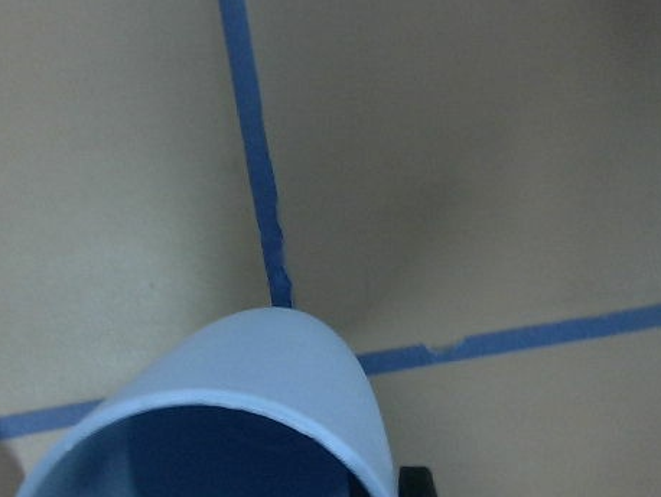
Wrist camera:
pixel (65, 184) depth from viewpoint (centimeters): 26.6
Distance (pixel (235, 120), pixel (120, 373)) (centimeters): 11.3
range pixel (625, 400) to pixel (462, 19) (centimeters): 16.7
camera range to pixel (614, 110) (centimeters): 26.1
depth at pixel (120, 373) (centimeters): 27.5
